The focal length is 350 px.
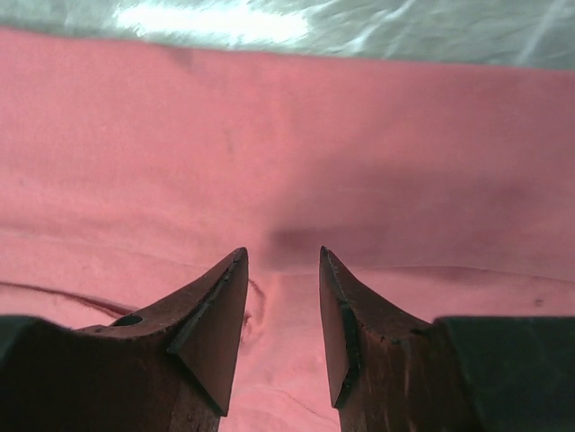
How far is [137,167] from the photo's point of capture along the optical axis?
17.8 centimetres

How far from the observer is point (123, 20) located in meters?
0.152

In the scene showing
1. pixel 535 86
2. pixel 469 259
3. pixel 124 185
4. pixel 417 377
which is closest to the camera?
pixel 417 377

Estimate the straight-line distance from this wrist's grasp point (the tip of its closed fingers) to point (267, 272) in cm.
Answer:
3.6

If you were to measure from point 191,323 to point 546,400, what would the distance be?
0.208ft

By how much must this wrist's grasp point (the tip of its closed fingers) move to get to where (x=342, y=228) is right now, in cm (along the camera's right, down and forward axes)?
(2.7, -1.2, 1.3)

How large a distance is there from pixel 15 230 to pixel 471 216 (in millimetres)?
251

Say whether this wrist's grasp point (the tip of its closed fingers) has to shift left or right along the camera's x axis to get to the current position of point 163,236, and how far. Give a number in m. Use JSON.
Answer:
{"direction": "left", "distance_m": 0.065}

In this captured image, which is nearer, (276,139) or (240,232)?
(276,139)

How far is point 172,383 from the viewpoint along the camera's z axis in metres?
0.063

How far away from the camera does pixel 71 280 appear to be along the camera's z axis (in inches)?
8.58

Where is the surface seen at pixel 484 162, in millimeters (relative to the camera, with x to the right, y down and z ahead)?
(77, -21, 142)

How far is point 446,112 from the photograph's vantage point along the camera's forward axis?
0.446 feet

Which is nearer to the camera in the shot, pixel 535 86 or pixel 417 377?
pixel 417 377

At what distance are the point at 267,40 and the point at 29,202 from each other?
16.4 centimetres

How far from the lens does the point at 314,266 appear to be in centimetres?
17.6

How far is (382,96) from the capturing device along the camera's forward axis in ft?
0.450

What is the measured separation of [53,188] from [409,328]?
0.663ft

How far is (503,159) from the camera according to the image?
0.460 ft

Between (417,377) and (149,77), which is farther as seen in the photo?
(149,77)

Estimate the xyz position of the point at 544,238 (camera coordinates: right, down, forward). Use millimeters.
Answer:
(107, 11, 150)

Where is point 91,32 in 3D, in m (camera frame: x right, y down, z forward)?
(-0.091, -0.081, 0.156)

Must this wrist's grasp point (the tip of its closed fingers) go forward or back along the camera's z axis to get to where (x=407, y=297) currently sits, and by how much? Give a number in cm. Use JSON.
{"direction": "forward", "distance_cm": 2.5}

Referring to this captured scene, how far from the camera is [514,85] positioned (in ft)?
0.422

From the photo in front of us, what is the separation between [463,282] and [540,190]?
0.051 m

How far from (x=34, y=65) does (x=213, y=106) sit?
92 millimetres

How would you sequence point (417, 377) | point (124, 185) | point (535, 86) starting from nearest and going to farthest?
point (417, 377)
point (535, 86)
point (124, 185)
